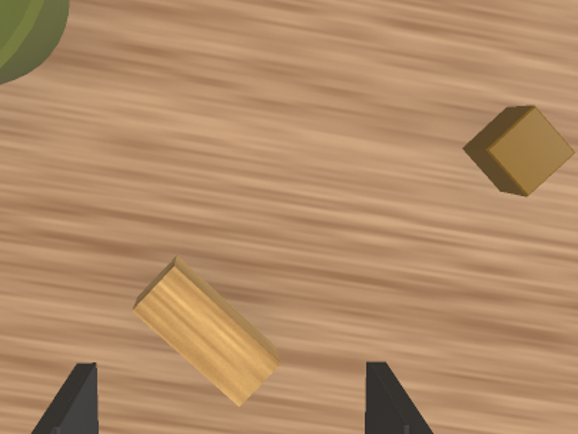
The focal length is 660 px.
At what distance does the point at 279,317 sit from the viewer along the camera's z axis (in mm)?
263

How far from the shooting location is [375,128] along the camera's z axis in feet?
0.84

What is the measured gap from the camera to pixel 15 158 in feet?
0.79

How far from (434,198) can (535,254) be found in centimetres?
4.7

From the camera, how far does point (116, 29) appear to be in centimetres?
24.0

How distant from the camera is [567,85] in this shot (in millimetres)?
265

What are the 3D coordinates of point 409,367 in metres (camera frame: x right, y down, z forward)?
(0.048, 0.060, 0.272)

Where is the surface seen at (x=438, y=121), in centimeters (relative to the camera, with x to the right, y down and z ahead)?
(5.8, -3.7, 26.0)

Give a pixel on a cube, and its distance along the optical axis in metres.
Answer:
(518, 149), 0.242 metres

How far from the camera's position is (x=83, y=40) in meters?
0.24

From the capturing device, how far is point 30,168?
0.24 metres

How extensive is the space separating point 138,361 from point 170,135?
90 mm

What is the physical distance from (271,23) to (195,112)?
4.4 centimetres

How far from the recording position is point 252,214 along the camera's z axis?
25.6cm

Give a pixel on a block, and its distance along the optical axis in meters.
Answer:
[206,331], 0.239 meters

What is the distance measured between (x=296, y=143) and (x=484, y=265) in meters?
0.09
